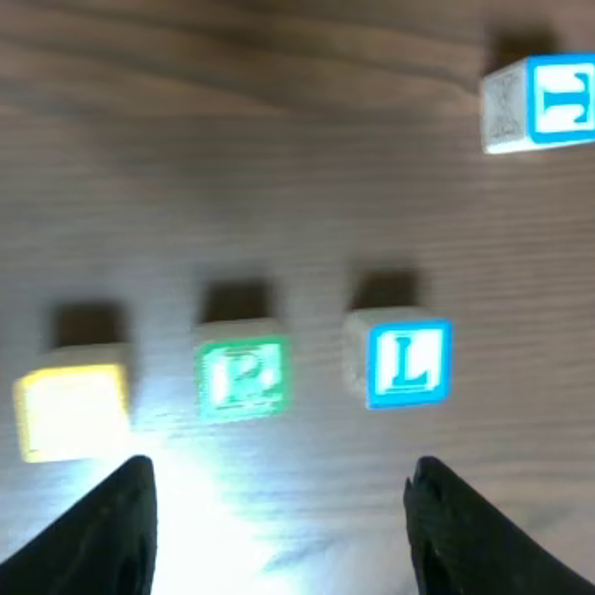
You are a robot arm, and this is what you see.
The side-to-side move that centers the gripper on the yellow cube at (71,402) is 6.6 centimetres left.
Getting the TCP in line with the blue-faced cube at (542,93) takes 9.3 centimetres right and 5.5 centimetres up.
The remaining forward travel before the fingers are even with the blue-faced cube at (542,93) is 12.6 centimetres.
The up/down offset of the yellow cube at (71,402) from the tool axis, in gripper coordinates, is 3.5 centimetres down.
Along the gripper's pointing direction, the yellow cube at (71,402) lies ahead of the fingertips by 7.1 centimetres.
